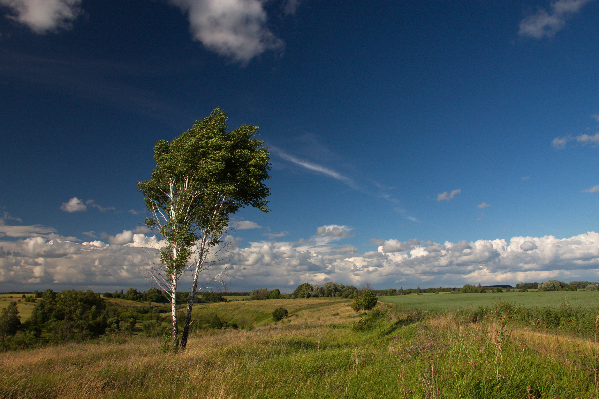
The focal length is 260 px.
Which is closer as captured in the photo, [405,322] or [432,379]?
[432,379]

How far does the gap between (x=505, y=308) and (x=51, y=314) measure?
7863 cm

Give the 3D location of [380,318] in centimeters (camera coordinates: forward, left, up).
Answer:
(2014, -633, -924)

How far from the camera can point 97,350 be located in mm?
11648

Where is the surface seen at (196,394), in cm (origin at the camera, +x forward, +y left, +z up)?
(468, 187, -353)

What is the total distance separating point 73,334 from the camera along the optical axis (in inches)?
1784

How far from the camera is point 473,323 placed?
12805 millimetres

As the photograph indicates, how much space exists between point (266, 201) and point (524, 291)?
9241 centimetres

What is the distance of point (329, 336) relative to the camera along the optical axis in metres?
16.8

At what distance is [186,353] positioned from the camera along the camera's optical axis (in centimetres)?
896

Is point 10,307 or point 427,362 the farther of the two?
point 10,307

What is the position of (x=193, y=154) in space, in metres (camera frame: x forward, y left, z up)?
(12.71, 5.18, 2.19)

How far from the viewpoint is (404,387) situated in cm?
433

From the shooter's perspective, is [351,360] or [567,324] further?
[567,324]

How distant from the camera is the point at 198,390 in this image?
497 centimetres

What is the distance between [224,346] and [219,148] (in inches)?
364

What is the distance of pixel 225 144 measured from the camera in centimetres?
1307

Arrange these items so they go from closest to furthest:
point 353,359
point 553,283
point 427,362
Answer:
point 427,362 → point 353,359 → point 553,283

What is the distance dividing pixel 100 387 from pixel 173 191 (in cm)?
1003

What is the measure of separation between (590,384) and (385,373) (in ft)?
12.2

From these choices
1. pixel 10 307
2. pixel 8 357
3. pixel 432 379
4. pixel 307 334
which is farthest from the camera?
pixel 10 307

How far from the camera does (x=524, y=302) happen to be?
119ft

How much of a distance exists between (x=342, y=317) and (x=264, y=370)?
37.0m
